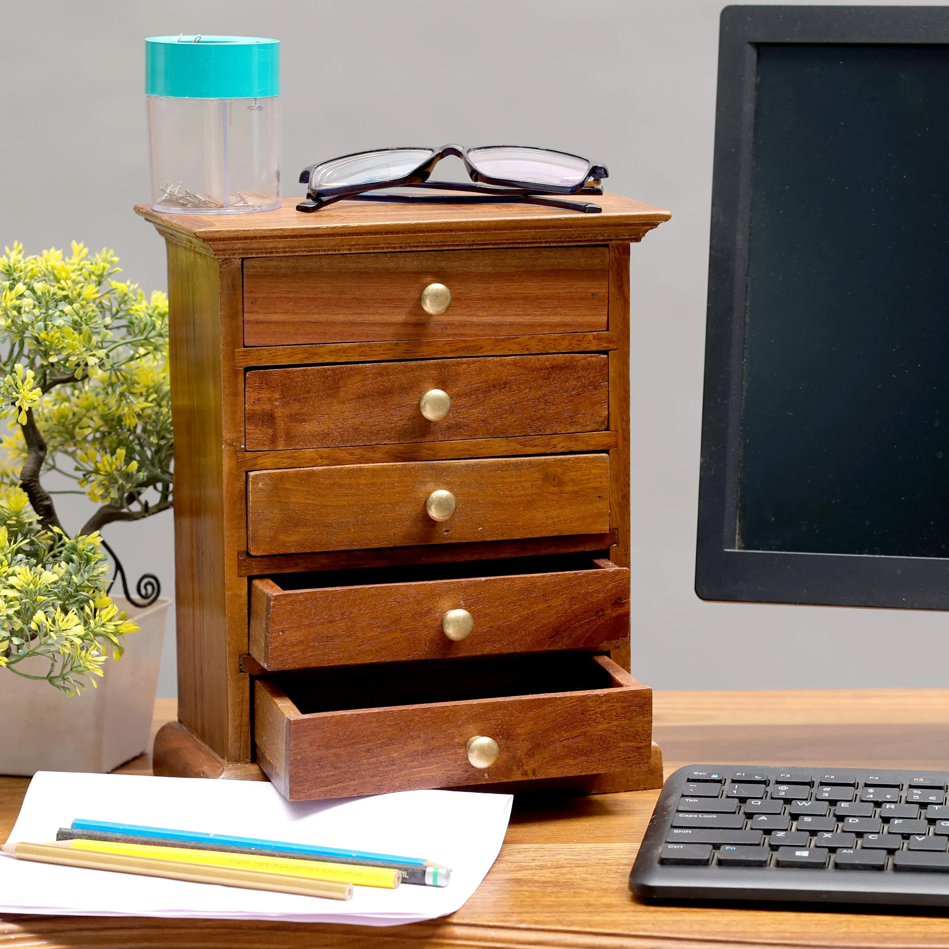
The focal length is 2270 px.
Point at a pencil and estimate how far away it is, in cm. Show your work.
Position in the image: (255, 846)
Opposite edges: (62, 830), (449, 872)
Size in pixels = √((449 - 62)² + (872 - 830)²) = 389 px
True size ≈ 15.9 cm
Depth = focal length × true size / size in pixels = 2270 × 15.9 / 389 = 92.8 cm
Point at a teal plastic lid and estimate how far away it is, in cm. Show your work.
Position in the image: (212, 66)
Opposite edges: (145, 65), (279, 68)
Size in pixels = √((279 - 145)² + (68 - 65)²) = 134 px
True size ≈ 6.1 cm
Depth = focal length × true size / size in pixels = 2270 × 6.1 / 134 = 103.3 cm
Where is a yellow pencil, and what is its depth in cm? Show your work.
Position in the image: (247, 863)
Opposite edges: (56, 843), (400, 880)
Size in pixels = √((400 - 56)² + (880 - 843)²) = 346 px
True size ≈ 13.8 cm
Depth = focal length × true size / size in pixels = 2270 × 13.8 / 346 = 90.5 cm
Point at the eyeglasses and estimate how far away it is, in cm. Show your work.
Position in the image: (479, 165)
Opposite edges: (300, 176), (607, 174)
Size in pixels = √((607 - 300)² + (176 - 174)²) = 307 px
True size ≈ 14.4 cm
Depth = focal length × true size / size in pixels = 2270 × 14.4 / 307 = 106.5 cm
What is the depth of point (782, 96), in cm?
100.4
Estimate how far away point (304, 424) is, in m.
1.011
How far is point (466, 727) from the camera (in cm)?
99.4
